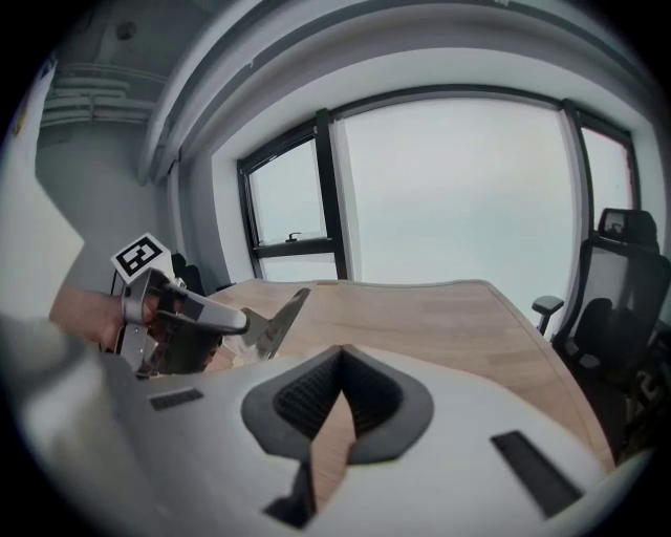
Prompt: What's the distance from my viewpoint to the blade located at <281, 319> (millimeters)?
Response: 192 millimeters

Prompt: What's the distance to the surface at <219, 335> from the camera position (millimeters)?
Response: 153 millimeters

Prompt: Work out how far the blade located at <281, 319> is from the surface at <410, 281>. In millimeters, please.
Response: 958 millimeters

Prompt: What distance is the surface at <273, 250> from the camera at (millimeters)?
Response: 1322 millimeters

